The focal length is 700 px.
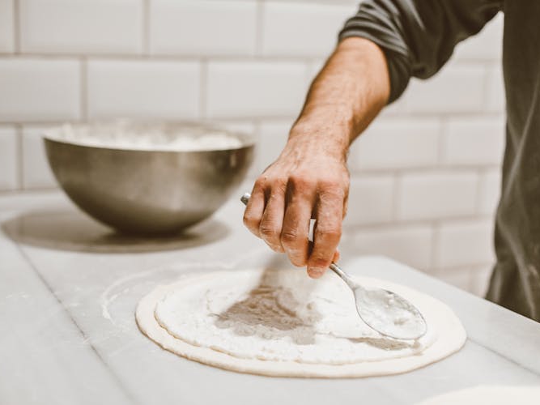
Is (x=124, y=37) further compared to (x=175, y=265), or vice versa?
(x=124, y=37)

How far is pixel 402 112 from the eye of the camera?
61.9 inches

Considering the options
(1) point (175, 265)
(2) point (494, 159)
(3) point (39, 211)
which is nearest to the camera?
(1) point (175, 265)

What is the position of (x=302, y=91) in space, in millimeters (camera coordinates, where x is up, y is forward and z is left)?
(228, 1441, -67)

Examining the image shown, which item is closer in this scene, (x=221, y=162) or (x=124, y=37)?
(x=221, y=162)

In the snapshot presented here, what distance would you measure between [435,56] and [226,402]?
0.70m

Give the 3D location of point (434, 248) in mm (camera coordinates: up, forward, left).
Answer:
(-110, 1693, -397)

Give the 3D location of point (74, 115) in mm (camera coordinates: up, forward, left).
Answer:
(153, 1223, 345)

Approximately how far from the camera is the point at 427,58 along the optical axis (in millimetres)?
1074

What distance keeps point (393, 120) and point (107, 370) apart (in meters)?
1.09

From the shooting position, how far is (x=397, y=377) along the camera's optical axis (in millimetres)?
631

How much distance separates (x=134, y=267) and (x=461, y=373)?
17.7 inches

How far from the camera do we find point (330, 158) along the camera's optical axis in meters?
0.77

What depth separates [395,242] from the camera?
5.34 ft

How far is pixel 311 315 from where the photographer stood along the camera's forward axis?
0.75 meters

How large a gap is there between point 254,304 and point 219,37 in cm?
68

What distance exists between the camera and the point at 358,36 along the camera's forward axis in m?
1.04

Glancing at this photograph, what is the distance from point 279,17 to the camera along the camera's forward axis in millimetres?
1370

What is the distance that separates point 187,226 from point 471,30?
52 cm

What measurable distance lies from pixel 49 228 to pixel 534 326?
72 centimetres

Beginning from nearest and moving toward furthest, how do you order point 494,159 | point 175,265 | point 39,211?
1. point 175,265
2. point 39,211
3. point 494,159

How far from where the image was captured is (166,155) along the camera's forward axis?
3.15 ft

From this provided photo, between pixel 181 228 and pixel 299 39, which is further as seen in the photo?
pixel 299 39
